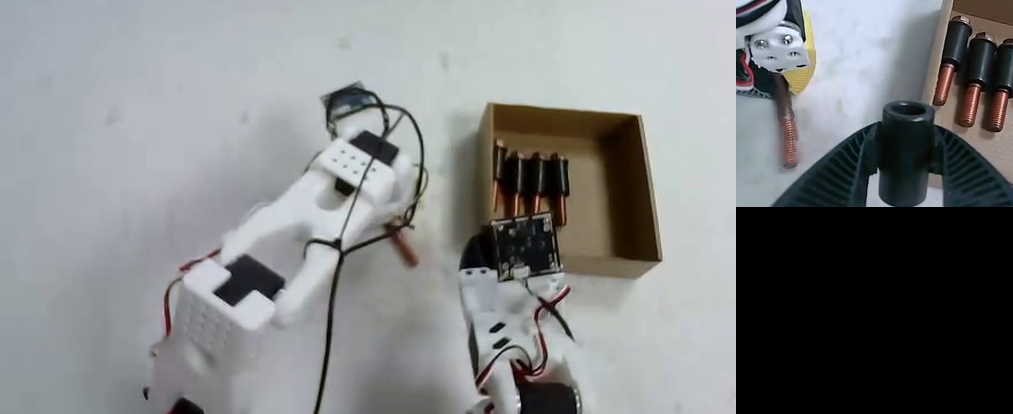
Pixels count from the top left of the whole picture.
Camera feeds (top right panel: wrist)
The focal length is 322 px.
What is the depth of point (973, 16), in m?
0.269
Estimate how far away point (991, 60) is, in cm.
23.2
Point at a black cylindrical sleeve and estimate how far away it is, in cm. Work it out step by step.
Position in the image: (907, 162)
Opposite edges: (880, 154), (933, 155)
Span in pixels = sqrt((933 - 880)^2 + (155 - 154)^2) = 53 px
Physical span: about 2.0 cm
Distance = focal length * physical span / span in pixels = 322 * 2.0 / 53 = 12.2 cm
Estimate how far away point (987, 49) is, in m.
0.233
